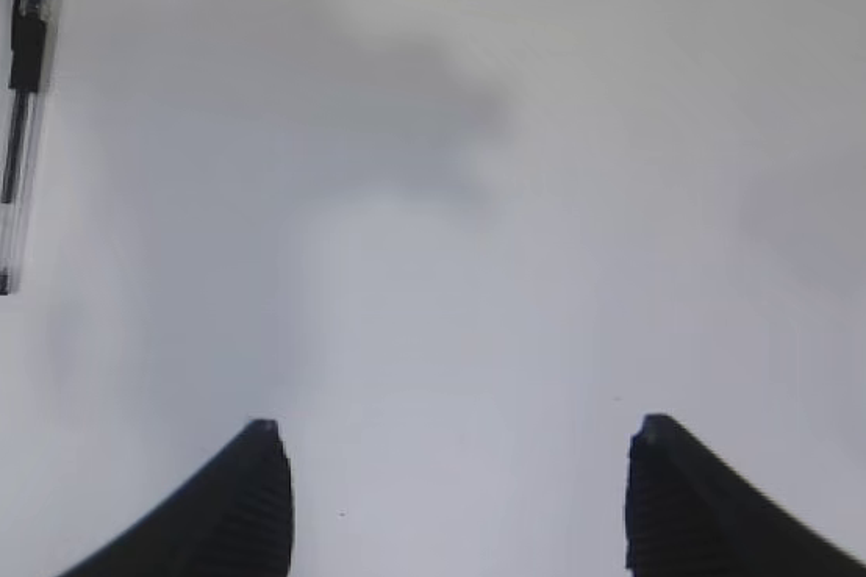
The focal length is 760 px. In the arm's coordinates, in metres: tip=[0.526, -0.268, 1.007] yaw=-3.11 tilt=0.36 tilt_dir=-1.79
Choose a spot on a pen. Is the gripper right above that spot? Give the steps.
Pen: at (21, 105)
Going straight down, the gripper lands at: (401, 297)
Error right in the image ~ -0.153 m
Error up in the image ~ 0.080 m
Image right, in the arm's axes = (cos(yaw), sin(yaw)) = (cos(-3.11), sin(-3.11)) = (-1.000, -0.032)
Image up, in the arm's axes = (-sin(yaw), cos(yaw)) = (0.032, -1.000)
Move = error right * image right + error up * image up = -0.153 * (-1.000, -0.032) + 0.080 * (0.032, -1.000) = (0.156, -0.075) m
Target = tip + move = (0.526, -0.268) + (0.156, -0.075) = (0.682, -0.343) m
Distance to move = sqrt(0.156**2 + (-0.075)**2) = 0.173 m
Lined up (within 0.02 m)? 0.173 >= 0.02, so no
